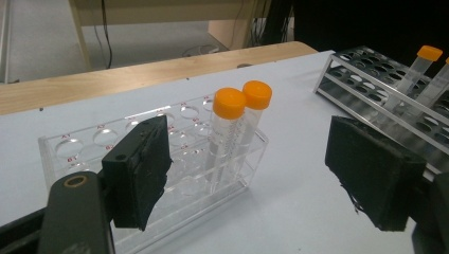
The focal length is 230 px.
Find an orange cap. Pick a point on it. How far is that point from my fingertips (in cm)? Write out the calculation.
Where the fingertips would meet: pixel (244, 131), depth: about 11.2 cm
Orange cap: pixel (230, 101), depth: about 14.5 cm
Forward = object depth - fingertip depth = 14.5 - 11.2 = 3.3 cm
Right of the fingertips: about -0.6 cm
Down from the fingertips: about -1.8 cm
Total distance = sqrt(forward^2 + right^2 + down^2) = sqrt(3.3^2 + (-0.6)^2 + (-1.8)^2) = 3.8 cm
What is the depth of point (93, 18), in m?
1.236
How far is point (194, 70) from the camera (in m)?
0.441
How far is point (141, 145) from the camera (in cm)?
7.3
